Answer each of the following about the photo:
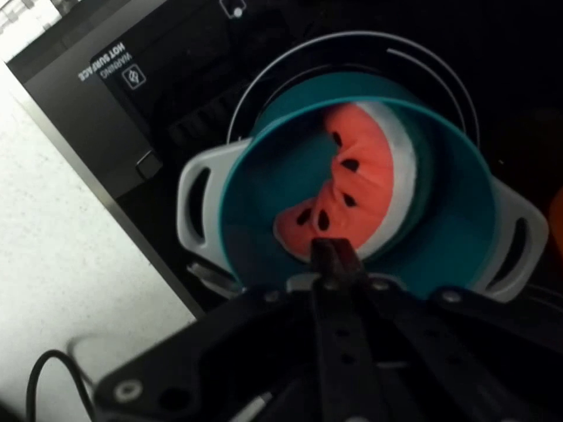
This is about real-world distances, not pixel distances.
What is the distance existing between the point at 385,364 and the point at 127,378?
5.7cm

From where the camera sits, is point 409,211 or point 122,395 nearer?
point 122,395

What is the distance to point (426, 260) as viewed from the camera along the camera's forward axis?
209 millimetres

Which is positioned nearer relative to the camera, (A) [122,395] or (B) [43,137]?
(A) [122,395]

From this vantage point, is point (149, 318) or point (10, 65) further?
point (149, 318)

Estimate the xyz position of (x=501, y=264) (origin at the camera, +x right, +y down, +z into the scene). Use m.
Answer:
(0.089, 0.022, 0.184)

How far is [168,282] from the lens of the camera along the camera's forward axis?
0.993 feet

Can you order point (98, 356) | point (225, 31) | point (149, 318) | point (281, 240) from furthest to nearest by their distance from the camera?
point (98, 356)
point (149, 318)
point (281, 240)
point (225, 31)

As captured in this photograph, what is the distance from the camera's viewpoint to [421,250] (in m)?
0.214

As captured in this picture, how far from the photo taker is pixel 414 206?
20.3 cm

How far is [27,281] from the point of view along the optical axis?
313 millimetres

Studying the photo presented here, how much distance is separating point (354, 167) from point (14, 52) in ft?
0.657

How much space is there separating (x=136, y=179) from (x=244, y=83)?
0.302 ft

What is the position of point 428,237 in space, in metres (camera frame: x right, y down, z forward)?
(0.071, 0.013, 0.215)

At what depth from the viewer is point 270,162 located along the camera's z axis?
0.791 ft

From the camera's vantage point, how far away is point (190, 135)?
9.86 inches

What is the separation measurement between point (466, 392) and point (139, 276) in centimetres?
26.2

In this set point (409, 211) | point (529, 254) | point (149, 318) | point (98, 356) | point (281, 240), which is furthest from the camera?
point (98, 356)

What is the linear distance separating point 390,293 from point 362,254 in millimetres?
87

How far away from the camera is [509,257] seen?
189 mm

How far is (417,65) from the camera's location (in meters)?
0.228

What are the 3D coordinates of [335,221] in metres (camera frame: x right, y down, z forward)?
(0.026, 0.005, 0.215)

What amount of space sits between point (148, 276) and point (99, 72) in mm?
142
